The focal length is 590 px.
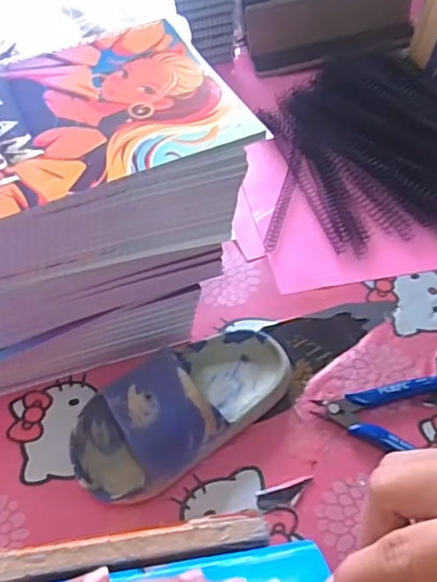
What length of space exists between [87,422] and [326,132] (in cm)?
40.2

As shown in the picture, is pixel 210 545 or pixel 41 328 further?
pixel 41 328

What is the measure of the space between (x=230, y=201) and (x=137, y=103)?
8.8 cm

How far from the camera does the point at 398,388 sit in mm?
459

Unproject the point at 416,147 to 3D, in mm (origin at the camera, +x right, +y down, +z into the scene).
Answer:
(193, -140, 598)

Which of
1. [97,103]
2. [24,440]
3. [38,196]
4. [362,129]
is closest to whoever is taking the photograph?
[38,196]

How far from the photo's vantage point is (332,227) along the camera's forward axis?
56.9 cm

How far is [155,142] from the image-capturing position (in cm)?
36.0

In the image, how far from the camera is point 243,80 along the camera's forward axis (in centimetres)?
71.6

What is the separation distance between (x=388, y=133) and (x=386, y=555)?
1.593 ft

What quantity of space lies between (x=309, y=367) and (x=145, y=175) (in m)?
0.219

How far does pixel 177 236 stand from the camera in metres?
0.400

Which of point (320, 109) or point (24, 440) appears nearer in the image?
point (24, 440)

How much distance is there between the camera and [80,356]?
452 millimetres

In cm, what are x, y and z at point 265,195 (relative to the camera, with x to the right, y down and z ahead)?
(4.6, -9.5, 59.6)

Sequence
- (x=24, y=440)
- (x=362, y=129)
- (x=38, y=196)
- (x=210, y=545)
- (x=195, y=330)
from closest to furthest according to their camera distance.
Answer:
(x=210, y=545) < (x=38, y=196) < (x=24, y=440) < (x=195, y=330) < (x=362, y=129)

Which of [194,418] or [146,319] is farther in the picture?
[146,319]

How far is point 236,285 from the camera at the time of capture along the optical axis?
1.736ft

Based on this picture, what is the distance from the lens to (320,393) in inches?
18.37

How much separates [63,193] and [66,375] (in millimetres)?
188

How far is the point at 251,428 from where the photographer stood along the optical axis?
0.445 m

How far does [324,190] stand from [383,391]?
0.745 feet

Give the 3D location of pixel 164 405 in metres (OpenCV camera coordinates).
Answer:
(-0.038, 0.078, 0.399)
